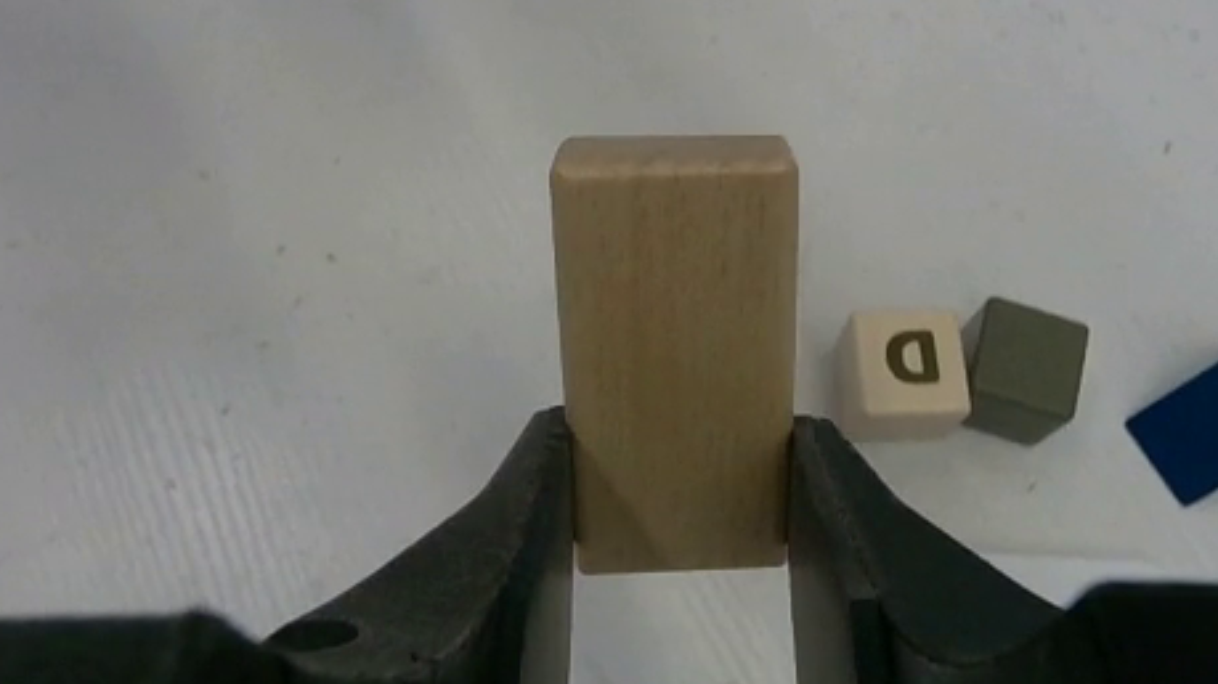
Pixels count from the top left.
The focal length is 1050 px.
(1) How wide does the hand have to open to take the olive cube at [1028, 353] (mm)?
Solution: about 30 millimetres
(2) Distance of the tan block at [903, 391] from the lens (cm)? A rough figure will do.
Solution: about 27 centimetres
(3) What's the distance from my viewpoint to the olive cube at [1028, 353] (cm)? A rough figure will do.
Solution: about 28 centimetres
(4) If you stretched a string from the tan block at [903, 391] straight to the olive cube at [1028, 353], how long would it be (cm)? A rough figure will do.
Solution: about 4 centimetres
